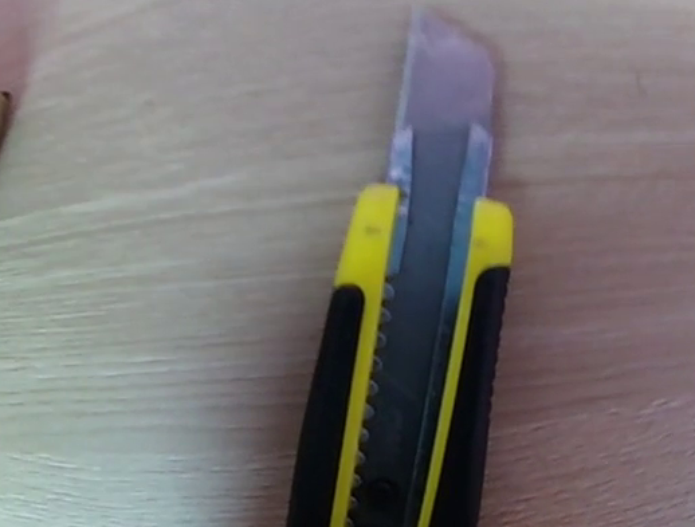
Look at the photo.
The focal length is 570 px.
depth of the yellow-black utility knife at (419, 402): 95 mm
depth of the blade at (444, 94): 111 mm
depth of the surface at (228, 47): 122 mm
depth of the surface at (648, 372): 102 mm
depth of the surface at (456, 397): 90 mm
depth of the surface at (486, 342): 92 mm
